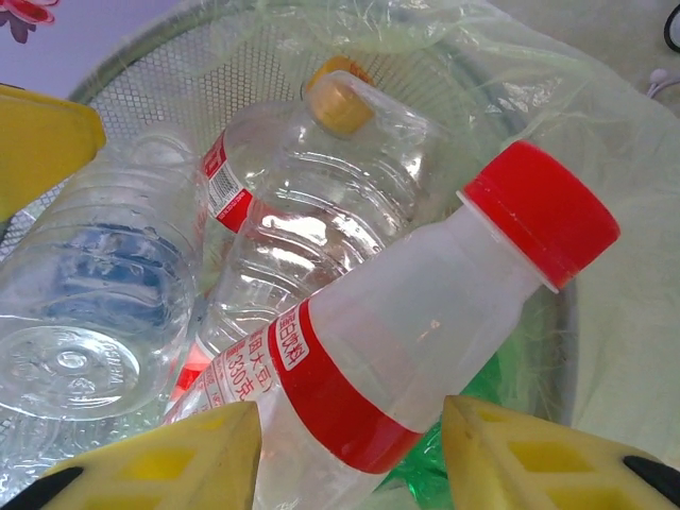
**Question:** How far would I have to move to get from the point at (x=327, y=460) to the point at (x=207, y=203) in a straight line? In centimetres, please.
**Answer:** Roughly 15.7 centimetres in a straight line.

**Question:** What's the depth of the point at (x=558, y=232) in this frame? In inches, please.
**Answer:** Approximately 3.1 inches.

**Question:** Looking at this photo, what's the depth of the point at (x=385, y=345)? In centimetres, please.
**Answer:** Roughly 9.0 centimetres from the viewpoint.

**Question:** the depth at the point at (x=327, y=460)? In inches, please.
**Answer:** Its depth is about 3.6 inches.

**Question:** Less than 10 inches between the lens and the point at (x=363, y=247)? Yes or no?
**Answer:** Yes.

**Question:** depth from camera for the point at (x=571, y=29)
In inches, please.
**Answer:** 15.9 inches.

